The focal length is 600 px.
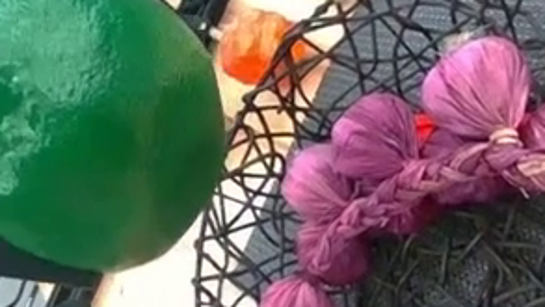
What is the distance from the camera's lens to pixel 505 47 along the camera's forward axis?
0.992 feet

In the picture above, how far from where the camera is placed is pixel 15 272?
133 mm

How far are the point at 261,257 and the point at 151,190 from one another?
35.5 centimetres

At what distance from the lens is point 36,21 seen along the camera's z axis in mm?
113

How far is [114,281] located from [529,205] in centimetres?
48.3

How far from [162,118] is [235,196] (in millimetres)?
331

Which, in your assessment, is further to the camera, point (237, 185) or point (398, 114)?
point (237, 185)

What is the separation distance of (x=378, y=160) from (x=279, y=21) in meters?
0.225

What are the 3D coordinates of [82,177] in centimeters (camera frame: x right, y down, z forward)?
(-3.6, 0.5, 11.3)

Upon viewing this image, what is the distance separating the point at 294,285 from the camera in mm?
376

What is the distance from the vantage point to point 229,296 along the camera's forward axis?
44.5cm

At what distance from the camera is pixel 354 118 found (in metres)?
0.344

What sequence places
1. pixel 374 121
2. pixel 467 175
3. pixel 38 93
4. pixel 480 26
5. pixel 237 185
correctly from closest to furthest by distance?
pixel 38 93 < pixel 467 175 < pixel 374 121 < pixel 480 26 < pixel 237 185

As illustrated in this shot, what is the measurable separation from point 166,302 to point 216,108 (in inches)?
19.71

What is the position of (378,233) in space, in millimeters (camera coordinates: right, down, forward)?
(71, 56, 422)

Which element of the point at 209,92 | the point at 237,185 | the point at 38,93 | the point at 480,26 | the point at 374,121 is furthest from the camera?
the point at 237,185

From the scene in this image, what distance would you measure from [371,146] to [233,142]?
4.60 inches

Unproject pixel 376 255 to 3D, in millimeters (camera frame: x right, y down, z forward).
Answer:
(70, 71, 418)

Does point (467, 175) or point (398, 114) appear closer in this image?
point (467, 175)

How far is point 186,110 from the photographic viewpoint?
12.5cm

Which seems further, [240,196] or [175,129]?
[240,196]

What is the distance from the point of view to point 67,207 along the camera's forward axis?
4.51 inches

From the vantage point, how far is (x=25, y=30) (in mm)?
112
